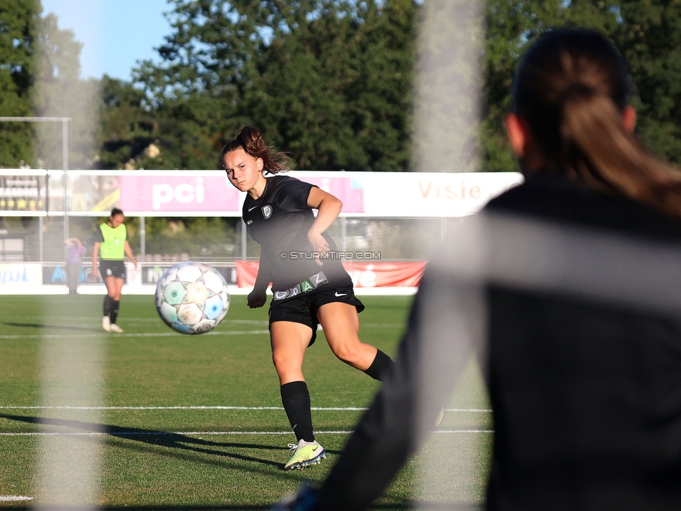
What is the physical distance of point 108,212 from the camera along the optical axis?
62.6m

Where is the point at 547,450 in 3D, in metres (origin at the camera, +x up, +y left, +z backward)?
(-0.29, -0.31, -3.07)

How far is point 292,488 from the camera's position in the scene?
33.9ft

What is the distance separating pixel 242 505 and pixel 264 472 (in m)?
1.68

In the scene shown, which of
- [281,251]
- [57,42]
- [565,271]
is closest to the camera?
[565,271]

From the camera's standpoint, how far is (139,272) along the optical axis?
205 ft

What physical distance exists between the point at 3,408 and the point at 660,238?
46.0ft

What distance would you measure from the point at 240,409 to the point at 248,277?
45.0m

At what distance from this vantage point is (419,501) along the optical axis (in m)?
9.73

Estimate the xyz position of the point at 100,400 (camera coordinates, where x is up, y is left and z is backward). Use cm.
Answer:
(-127, 210, -1773)

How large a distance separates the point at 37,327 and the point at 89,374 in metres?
13.7

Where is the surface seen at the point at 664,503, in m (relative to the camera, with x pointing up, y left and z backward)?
(-0.37, -0.48, -3.01)

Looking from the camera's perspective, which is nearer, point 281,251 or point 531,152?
point 531,152

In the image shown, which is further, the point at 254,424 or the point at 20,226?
the point at 20,226

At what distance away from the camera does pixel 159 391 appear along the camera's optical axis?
62.8ft

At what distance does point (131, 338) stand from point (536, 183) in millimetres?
28413

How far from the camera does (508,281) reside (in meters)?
3.10

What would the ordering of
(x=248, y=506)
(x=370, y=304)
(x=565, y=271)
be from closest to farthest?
(x=565, y=271) < (x=248, y=506) < (x=370, y=304)

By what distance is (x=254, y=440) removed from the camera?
1354 centimetres

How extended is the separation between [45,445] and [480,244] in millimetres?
10096

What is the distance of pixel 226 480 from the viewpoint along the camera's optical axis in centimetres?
1078

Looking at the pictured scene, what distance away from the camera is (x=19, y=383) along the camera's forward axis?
20.3 metres

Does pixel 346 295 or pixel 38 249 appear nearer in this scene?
pixel 346 295
